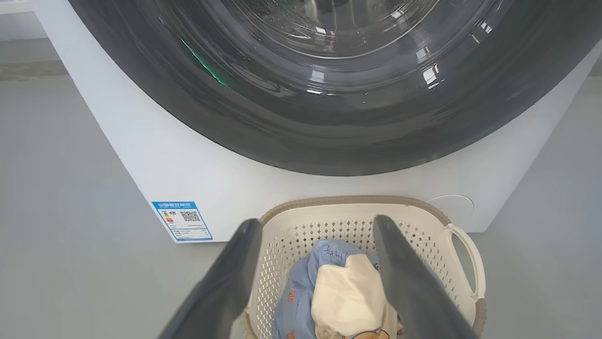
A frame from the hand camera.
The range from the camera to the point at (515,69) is 25.6 cm.
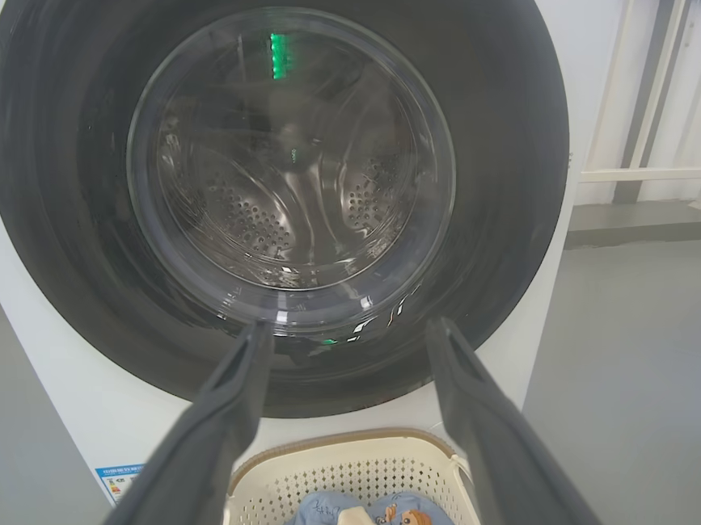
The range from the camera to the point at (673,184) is 146.8 cm.
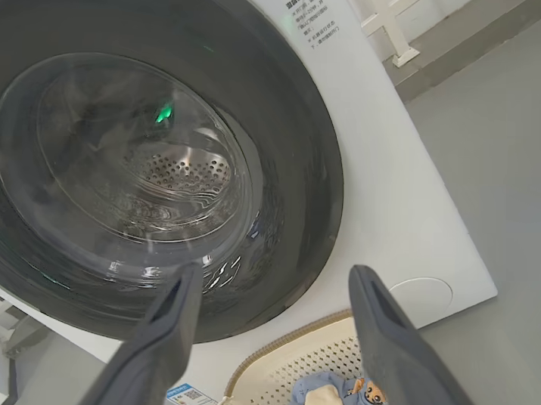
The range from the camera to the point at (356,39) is 33.8 cm.
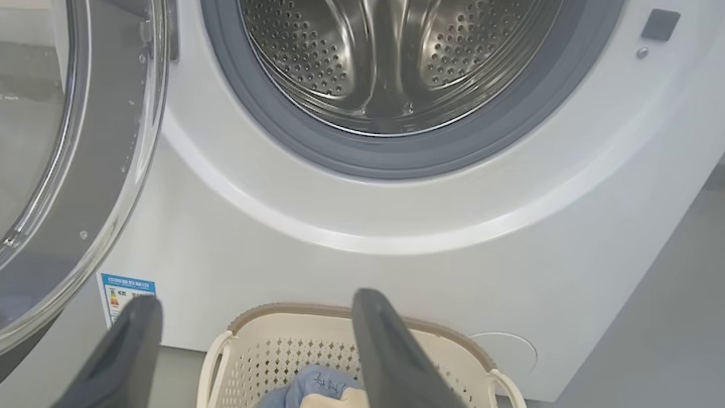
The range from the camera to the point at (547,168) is 48.0 cm.
